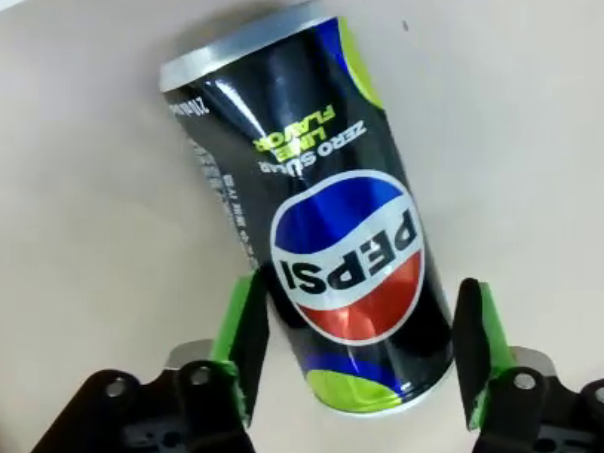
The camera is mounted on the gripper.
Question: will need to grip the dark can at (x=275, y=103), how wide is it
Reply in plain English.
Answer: The physical width of the dark can at (x=275, y=103) comes out to 0.048 meters.

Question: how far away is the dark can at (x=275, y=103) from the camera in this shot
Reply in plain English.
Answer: Measured from the camera, the dark can at (x=275, y=103) is 0.128 meters away.

